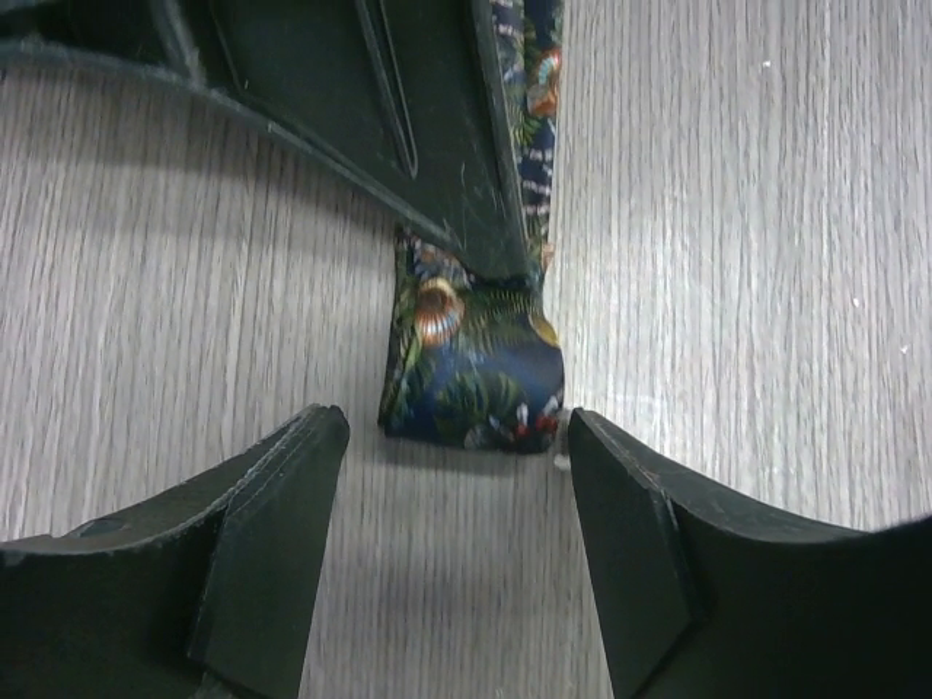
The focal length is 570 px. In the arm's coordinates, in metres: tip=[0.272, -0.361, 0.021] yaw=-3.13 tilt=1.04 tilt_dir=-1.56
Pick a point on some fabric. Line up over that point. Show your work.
Fabric: pixel (474, 374)
Where the gripper would land: (454, 422)
Gap right in the picture ≈ 0.005 m
Gap up in the picture ≈ 0.009 m
Picture right, in the arm's axes = (cos(yaw), sin(yaw)) = (cos(-3.13), sin(-3.13)) = (-1.000, -0.012)
Picture up, in the arm's axes = (-sin(yaw), cos(yaw)) = (0.012, -1.000)
Move = gap right × picture right + gap up × picture up = 0.005 × (-1.000, -0.012) + 0.009 × (0.012, -1.000) = (-0.005, -0.009) m
Target = tip + move = (0.272, -0.361) + (-0.005, -0.009) = (0.267, -0.370) m
Distance to move = √((-0.005)² + (-0.009)²) = 0.010 m
Lined up before the move (within 0.02 m)? 0.010 < 0.02, so yes
